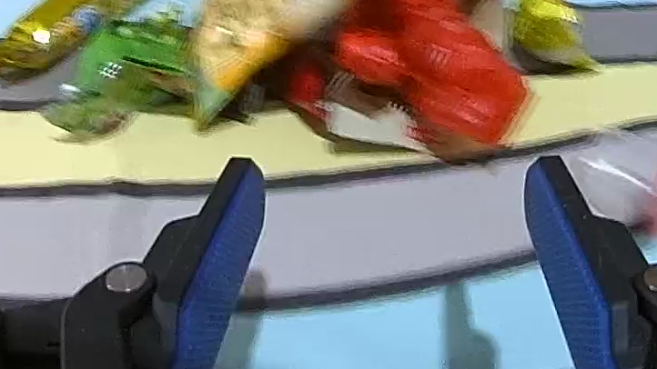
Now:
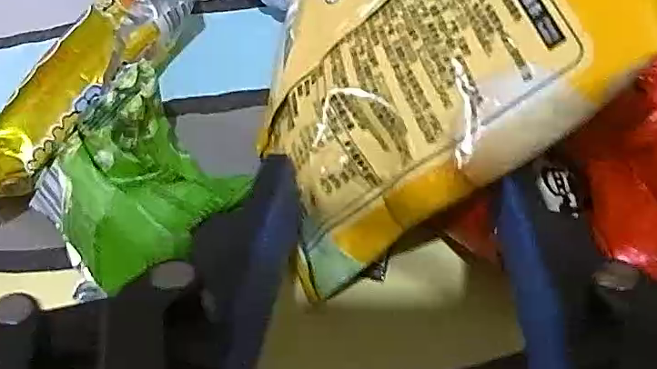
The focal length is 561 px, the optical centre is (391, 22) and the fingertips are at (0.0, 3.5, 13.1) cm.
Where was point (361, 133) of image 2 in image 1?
[234, 20]
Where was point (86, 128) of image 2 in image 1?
[84, 23]
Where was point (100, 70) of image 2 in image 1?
[94, 0]
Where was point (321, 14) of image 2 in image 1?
out of view
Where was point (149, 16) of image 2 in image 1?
out of view
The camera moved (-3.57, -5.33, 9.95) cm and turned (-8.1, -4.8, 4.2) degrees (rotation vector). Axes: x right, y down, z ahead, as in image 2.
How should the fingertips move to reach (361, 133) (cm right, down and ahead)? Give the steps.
Same point in image 1: (234, 20)
Lens distortion: small
Corrected for the turn = (234, 20) rotated by (8.1, 4.8, -4.2) degrees = (280, -49)
Parallax in y = -49 − 133 = -182 px
Pixels from centre = -49 − 22 = -71 px
Depth = (focal length × move down − pixels from centre × move ahead) ÷ parallax = (561 × (-5.33) − (-71) × 9.95) ÷ (-182) = (-2990.13 − (-706.45)) ÷ (-182) = -2283.68 ÷ (-182) = 12.5 cm
Right of the camera = (x − centre x) × depth ÷ focal length = (361 − 391) × 12.5 ÷ 561 = -0.7 cm
Down from the camera = (y − centre y) × depth ÷ focal length = (133 − 22) × 12.5 ÷ 561 = 2.5 cm
From the fingertips = (right, down, depth) − fingertips = (-0.7, 2.5, 12.5) − (0.0, 3.5, 13.1) = (-0.7, -1.0, -0.6) cm
Between the fingers? maybe
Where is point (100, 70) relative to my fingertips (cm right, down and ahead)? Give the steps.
Same point in image 1: (94, 0)
Lens distortion: large, but it has little effect on this depth
Corrected for the turn = (94, 0) rotated by (8.1, 4.8, -4.2) degrees = (145, -58)
Parallax in y = -58 − 70 = -128 px
Pixels from centre = -58 − 22 = -80 px
Depth = (focal length × move down − pixels from centre × move ahead) ÷ parallax = (561 × (-5.33) − (-80) × 9.95) ÷ (-128) = (-2990.13 − (-796)) ÷ (-128) = -2194.13 ÷ (-128) = 17.1 cm
Right of the camera ≈ -9.8 cm
Down from the camera ≈ 1.6 cm
From the fingertips = (right, down, depth) − fingertips = (-9.8, 1.6, 17.1) − (0.0, 3.5, 13.1) = (-9.8, -1.9, 4.0) cm
Between the fingers? no
